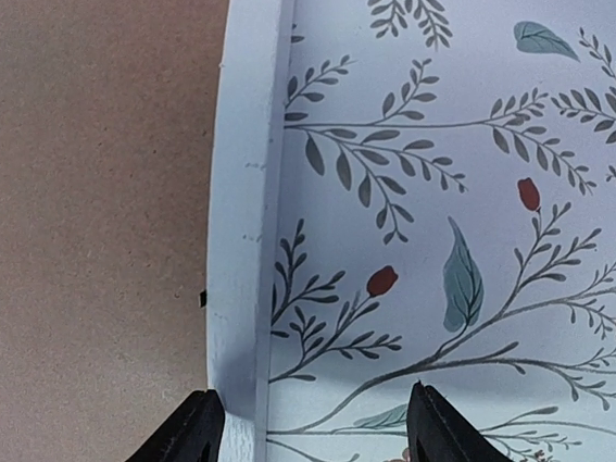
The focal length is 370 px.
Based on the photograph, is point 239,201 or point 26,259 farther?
point 26,259

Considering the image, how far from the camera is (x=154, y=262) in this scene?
0.103 meters

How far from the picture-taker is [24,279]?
0.375ft

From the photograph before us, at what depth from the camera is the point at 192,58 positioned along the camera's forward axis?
96 mm

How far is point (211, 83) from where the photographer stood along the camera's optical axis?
0.096m

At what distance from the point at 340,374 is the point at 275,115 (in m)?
0.078

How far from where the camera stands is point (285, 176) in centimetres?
10.5

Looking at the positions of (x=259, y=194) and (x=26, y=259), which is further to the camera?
(x=26, y=259)

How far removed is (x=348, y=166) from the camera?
0.102 metres

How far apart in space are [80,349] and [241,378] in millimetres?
64

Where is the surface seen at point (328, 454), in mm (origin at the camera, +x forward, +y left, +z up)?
(113, -7, -78)

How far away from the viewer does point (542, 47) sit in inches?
3.44

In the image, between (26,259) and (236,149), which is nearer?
(236,149)

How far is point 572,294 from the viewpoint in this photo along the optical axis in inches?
3.70

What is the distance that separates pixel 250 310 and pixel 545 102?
10.4 centimetres

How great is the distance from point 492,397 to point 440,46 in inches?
4.32

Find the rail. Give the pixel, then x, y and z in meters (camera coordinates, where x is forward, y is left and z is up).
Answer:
(252,123), at (0.090, 0.014, 0.027)

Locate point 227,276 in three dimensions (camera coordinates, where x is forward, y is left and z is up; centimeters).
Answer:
(9.5, 2.1, -1.2)
